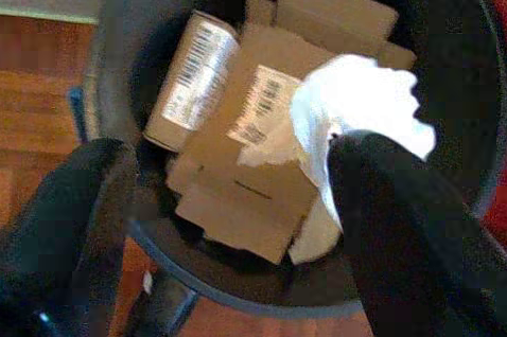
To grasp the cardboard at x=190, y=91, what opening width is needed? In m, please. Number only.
0.050
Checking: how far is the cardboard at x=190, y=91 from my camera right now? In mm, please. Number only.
378
